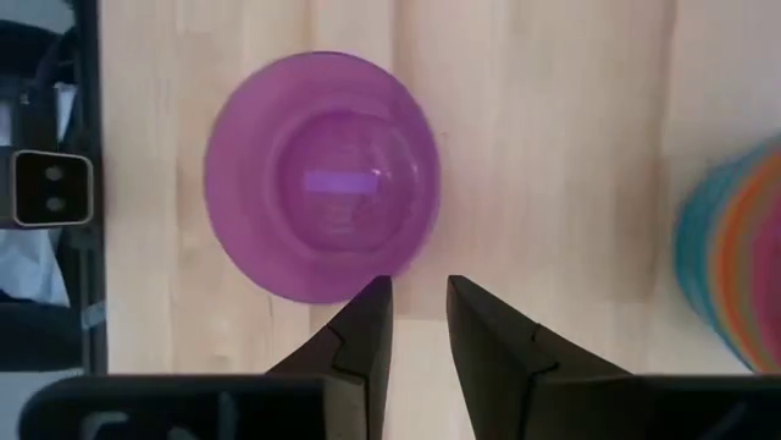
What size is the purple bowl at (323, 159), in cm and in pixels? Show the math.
Actual size ~ 12.4 cm
Edge pixels: (322, 53), (322, 302)
Size in the image = 302 - 53 = 249 px
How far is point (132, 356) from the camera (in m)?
0.27
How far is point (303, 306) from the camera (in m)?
0.24
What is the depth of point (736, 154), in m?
0.19
